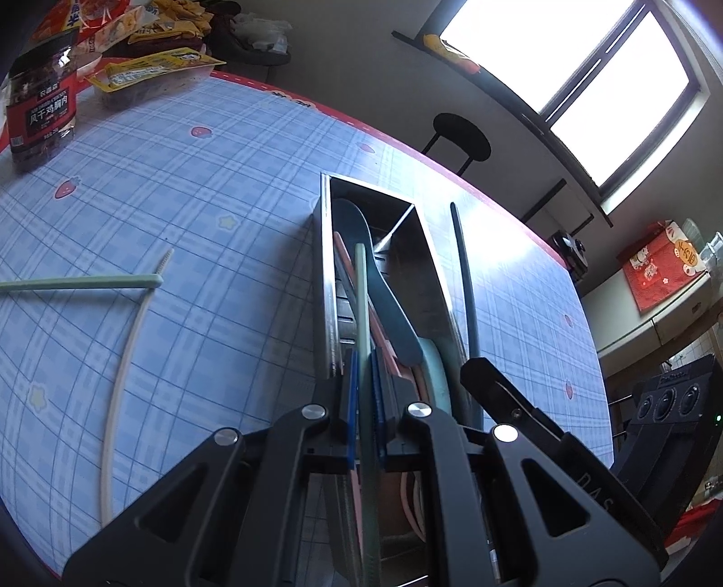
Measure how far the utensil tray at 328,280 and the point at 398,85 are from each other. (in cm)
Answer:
108.8 cm.
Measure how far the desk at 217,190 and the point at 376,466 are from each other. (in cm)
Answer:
22.5 cm.
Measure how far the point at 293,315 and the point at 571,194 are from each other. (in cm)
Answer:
155.9 cm.
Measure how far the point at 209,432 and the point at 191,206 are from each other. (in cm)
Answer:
16.3 cm.
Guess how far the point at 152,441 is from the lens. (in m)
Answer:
0.096 m.
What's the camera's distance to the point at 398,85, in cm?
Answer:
87.0 cm.
